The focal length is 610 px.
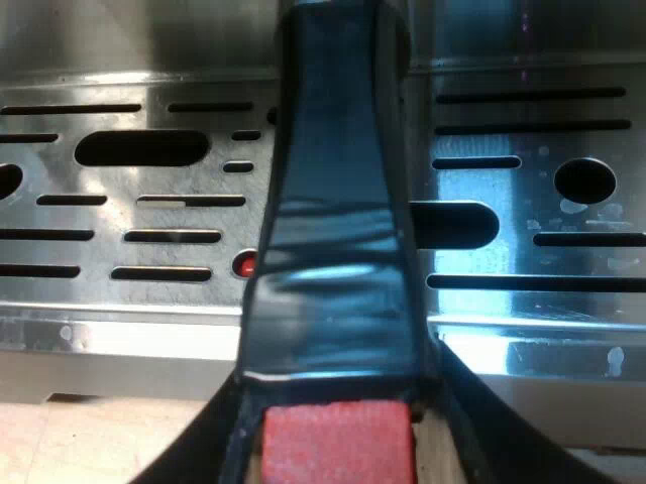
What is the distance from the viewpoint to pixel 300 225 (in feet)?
0.326

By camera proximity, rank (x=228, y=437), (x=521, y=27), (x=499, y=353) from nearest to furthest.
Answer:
(x=228, y=437)
(x=499, y=353)
(x=521, y=27)

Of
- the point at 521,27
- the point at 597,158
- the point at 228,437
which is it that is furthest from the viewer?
the point at 521,27

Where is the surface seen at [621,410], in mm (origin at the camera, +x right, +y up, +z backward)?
(85, -47, -184)

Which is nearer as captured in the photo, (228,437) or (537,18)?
(228,437)

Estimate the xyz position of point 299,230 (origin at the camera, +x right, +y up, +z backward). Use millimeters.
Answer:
(-5, 4, -99)

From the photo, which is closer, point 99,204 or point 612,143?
point 612,143

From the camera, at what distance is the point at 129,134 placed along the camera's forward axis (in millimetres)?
254

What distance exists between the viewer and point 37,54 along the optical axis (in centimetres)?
26.8

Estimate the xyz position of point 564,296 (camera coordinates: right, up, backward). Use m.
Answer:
(0.069, -0.013, -0.185)

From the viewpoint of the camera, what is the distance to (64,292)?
21.6 centimetres

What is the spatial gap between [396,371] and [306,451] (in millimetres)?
16

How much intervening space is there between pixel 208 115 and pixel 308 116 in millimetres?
152

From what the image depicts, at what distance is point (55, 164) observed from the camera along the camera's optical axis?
25.0 centimetres

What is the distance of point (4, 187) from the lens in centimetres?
25.5

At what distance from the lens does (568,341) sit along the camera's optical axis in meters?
0.179

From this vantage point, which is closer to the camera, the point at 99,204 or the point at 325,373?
the point at 325,373

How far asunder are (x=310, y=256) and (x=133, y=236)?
0.146 metres

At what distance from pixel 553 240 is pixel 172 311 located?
4.94 inches

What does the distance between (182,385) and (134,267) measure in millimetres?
45

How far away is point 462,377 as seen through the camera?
8.8cm

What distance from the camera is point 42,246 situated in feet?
0.748

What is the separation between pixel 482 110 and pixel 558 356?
0.097 meters
